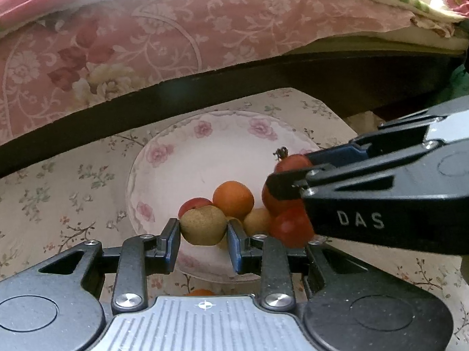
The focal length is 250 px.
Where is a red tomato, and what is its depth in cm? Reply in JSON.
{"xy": [291, 227], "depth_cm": 17.0}
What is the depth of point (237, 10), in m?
0.273
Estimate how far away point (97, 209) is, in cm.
23.8
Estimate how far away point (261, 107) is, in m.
0.331
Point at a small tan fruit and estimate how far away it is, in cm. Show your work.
Pixel: (204, 224)
Endpoints: (203, 206), (203, 245)
Apparent span = 245 - 206 = 39 px
Physical span ≈ 2.3 cm
Depth = focal length × physical span / apparent span = 250 × 2.3 / 39 = 14.7 cm
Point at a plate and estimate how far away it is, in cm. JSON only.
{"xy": [210, 149], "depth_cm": 26.9}
